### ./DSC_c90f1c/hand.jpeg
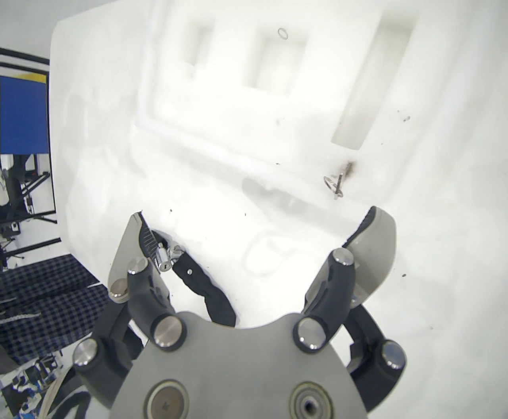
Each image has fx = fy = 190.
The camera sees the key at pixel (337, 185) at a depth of 15 cm.
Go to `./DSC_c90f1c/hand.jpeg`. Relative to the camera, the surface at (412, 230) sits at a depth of 17 cm.
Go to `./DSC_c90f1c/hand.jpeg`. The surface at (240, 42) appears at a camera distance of 18 cm.
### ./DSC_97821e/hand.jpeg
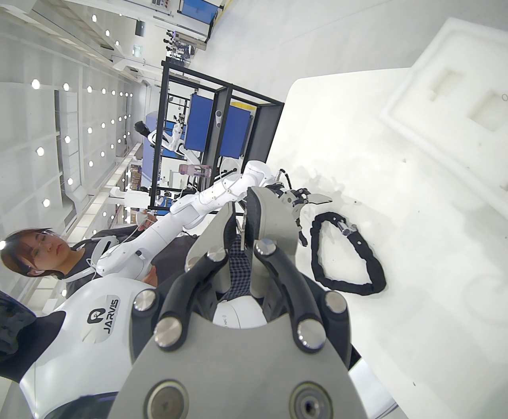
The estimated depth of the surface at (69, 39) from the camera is 340 cm.
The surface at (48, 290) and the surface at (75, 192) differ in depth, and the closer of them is the surface at (48, 290).
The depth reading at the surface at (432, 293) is 31 cm.
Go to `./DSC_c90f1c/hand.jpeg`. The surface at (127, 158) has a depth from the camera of 34 cm.
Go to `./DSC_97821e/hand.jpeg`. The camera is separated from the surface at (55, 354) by 29 cm.
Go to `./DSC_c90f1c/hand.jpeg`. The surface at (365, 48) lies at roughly 13 cm from the camera.
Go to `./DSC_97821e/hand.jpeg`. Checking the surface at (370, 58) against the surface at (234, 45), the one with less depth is the surface at (370, 58).
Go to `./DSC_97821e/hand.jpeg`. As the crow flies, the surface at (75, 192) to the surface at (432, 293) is 673 cm.
